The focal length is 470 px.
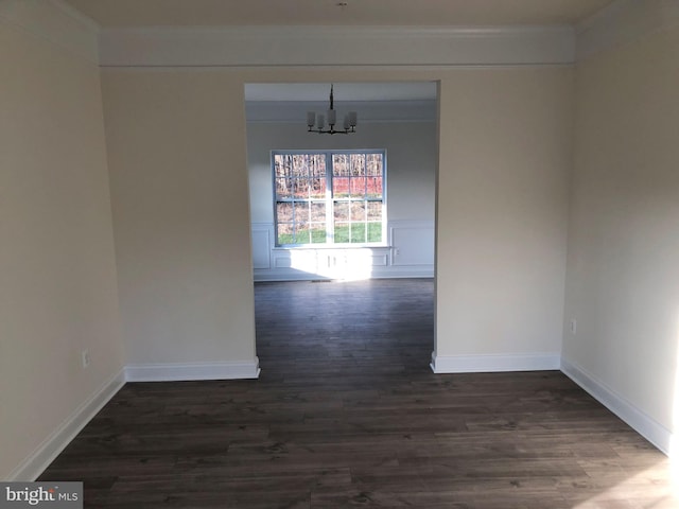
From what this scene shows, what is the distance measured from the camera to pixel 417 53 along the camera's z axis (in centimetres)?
346

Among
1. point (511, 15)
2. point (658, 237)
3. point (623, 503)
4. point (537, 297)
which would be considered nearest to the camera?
point (623, 503)

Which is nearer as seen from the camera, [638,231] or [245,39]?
[638,231]

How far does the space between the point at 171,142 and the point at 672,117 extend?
3179 mm

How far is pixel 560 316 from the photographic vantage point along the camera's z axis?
3.75m

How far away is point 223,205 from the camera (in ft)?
11.7

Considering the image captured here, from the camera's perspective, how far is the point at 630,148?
2875 millimetres

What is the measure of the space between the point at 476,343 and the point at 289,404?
61.7 inches

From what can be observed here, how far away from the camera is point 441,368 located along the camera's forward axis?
12.4 ft

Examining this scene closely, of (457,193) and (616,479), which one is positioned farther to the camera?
(457,193)

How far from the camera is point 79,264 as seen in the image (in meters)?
3.00

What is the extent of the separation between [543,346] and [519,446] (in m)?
1.30

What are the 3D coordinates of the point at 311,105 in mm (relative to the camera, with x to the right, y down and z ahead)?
(-427, -2261, 7152)

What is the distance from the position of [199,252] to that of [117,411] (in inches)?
48.7

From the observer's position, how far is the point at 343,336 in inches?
186

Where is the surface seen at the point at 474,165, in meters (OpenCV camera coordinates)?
(1.03, -0.67, 3.59)

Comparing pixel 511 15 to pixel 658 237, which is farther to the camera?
pixel 511 15

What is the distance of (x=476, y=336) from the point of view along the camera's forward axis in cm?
377

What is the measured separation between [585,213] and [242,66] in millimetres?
2709

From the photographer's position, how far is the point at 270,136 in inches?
287

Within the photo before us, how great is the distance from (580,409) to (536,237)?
1288mm

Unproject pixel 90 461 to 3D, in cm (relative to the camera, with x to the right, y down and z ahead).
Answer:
(-138, 115, 261)

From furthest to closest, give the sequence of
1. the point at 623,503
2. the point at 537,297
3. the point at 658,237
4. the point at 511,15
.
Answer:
the point at 537,297 → the point at 511,15 → the point at 658,237 → the point at 623,503
